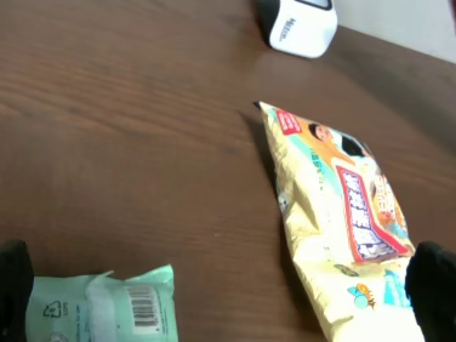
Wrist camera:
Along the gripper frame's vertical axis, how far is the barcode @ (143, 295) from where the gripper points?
0.100 metres down.
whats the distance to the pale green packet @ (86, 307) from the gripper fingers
Approx. 0.126 metres.
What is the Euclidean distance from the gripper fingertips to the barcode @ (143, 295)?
Approx. 0.131 metres.
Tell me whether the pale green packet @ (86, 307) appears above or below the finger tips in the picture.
Below.
